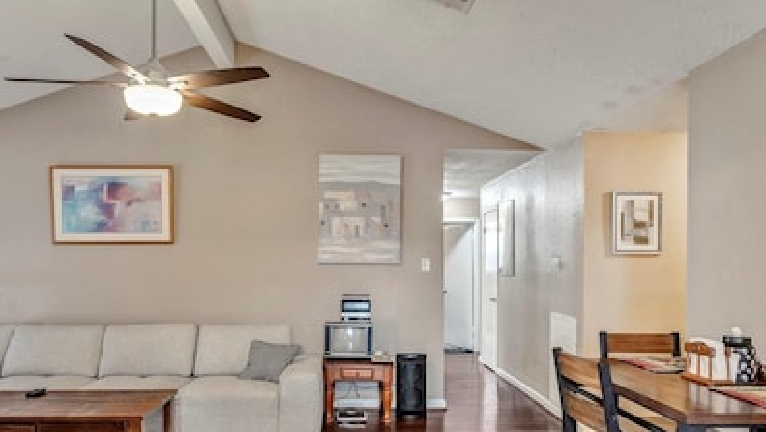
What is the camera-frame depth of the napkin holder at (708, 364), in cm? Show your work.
Edge pixels: (684, 361), (734, 361)
True size across the view ~ 18.8 cm
Apparent size = 734 - 684 = 50 px
Focal length ~ 590 px
Distance from the camera = focal length * true size / apparent size = 590 * 18.8 / 50 = 221.8 cm
